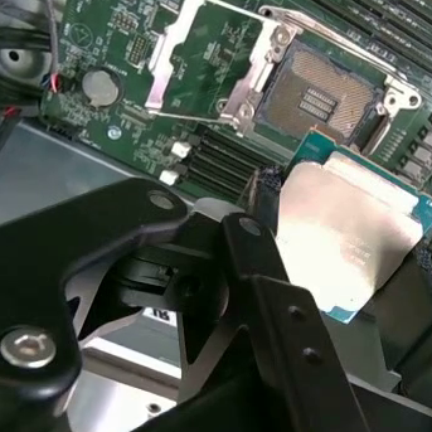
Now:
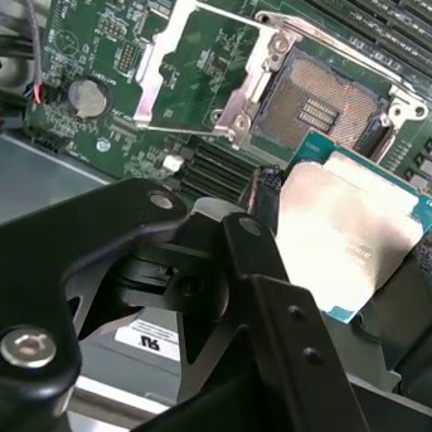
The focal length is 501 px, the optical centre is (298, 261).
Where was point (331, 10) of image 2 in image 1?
[330, 5]
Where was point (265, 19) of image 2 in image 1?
[267, 13]
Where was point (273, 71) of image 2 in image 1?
[276, 62]
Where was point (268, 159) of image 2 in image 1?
[271, 146]
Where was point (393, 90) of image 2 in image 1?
[388, 80]
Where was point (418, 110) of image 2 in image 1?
[412, 99]
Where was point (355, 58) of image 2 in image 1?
[353, 50]
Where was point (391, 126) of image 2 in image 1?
[386, 114]
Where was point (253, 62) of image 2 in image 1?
[257, 53]
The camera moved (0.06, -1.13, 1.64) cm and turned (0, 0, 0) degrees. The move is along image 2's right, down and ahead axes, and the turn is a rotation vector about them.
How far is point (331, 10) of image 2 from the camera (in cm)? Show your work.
In image 1: (330, 5)
Lens distortion: small
Corrected for the turn = (330, 5) rotated by (0, 0, 0) degrees = (330, 5)
Disparity in y = 5 - 10 = -5 px, too small to triangulate
Estimated depth ≈ 24.1 cm
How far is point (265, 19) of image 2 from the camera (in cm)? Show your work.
In image 1: (267, 13)
Lens distortion: small
Corrected for the turn = (267, 13) rotated by (0, 0, 0) degrees = (267, 13)
Disparity in y = 13 - 19 = -6 px, too small to triangulate
Estimated depth ≈ 24.7 cm
